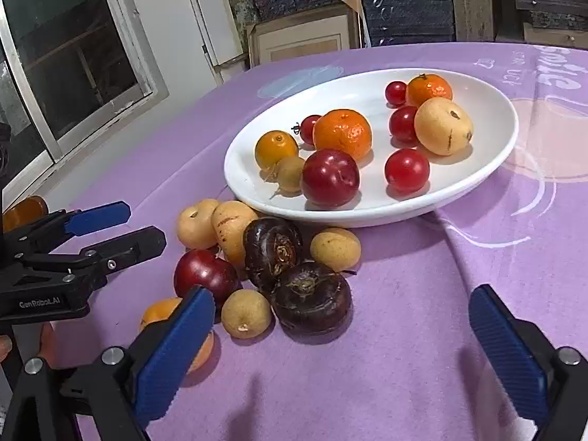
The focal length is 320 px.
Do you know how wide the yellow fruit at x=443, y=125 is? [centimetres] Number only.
4.6
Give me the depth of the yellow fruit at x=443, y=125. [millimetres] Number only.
226
